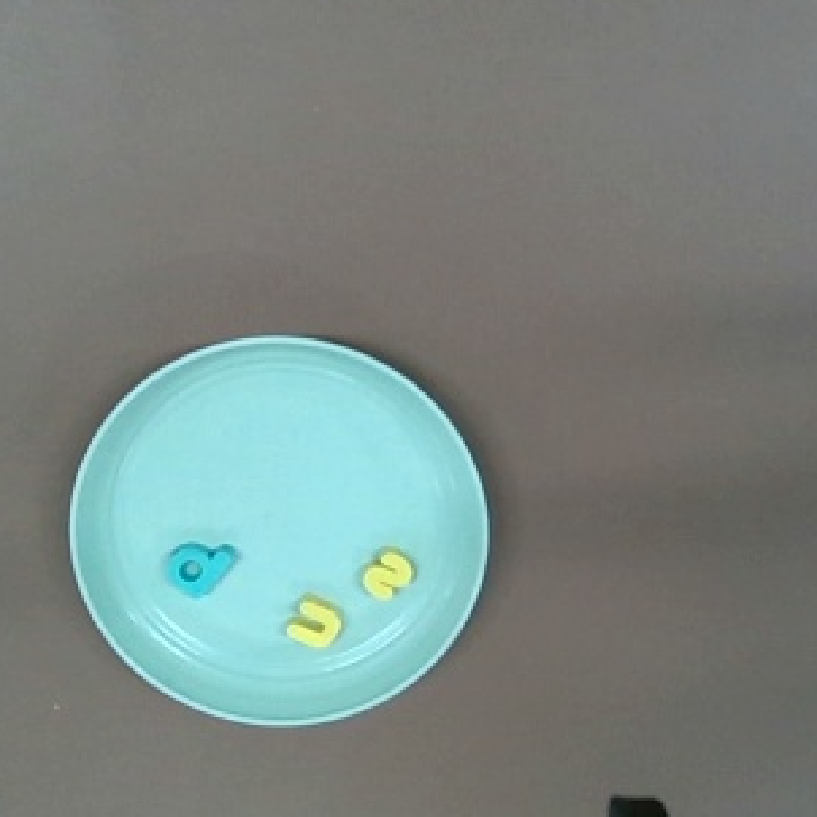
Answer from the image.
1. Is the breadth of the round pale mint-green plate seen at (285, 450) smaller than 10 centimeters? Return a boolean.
False
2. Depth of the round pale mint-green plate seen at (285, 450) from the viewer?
506 millimeters.
